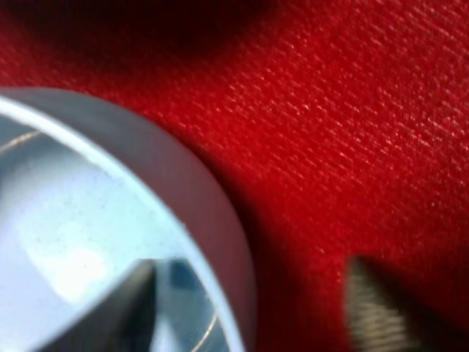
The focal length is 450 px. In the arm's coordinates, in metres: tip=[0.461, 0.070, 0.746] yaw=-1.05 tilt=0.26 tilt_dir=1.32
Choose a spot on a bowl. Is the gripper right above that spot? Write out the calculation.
Bowl: pixel (89, 221)
Going straight down, the gripper lands at: (249, 273)
Error right in the image ≈ -0.047 m
Error up in the image ≈ 0.013 m
Image right, in the arm's axes = (cos(yaw), sin(yaw)) = (cos(-1.05), sin(-1.05)) = (0.498, -0.867)
Image up, in the arm's axes = (-sin(yaw), cos(yaw)) = (0.867, 0.498)
Move = error right * image right + error up * image up = -0.047 * (0.498, -0.867) + 0.013 * (0.867, 0.498) = (-0.012, 0.047) m
Target = tip + move = (0.461, 0.070) + (-0.012, 0.047) = (0.449, 0.117) m
Distance to move = sqrt((-0.012)^2 + 0.047^2) = 0.049 m
Lined up (within 0.02 m)? 0.049 >= 0.02, so no
